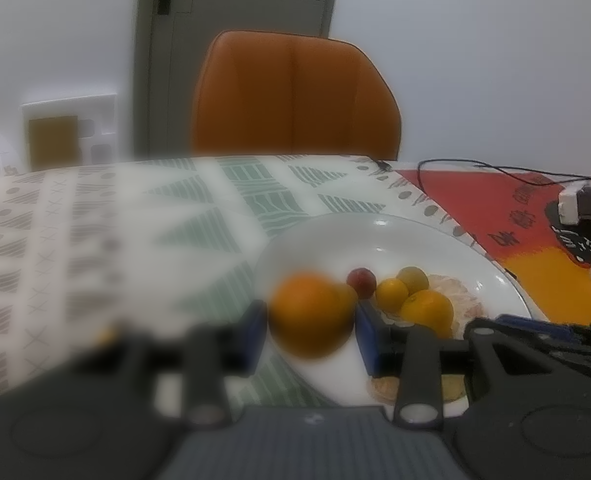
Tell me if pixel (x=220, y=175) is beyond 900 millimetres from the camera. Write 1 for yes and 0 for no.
0

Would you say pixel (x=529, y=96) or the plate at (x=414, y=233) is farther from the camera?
Pixel (x=529, y=96).

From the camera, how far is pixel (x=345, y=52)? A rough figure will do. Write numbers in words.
Seven hundred forty-four millimetres.

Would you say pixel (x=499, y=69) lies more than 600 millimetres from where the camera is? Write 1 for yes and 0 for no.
1

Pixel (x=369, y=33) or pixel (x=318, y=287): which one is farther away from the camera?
Pixel (x=369, y=33).

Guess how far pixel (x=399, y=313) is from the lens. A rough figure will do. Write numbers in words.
Two hundred forty-eight millimetres.

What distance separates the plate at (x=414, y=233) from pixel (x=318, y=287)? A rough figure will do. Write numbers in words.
One hundred ninety-four millimetres.

